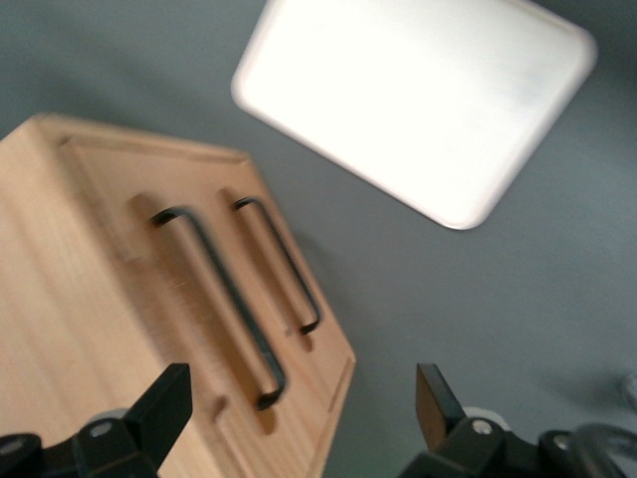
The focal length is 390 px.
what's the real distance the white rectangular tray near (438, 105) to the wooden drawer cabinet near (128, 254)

Approx. 16.0in

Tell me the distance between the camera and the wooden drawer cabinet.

Approx. 10.0in

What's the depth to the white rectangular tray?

Approx. 19.2in

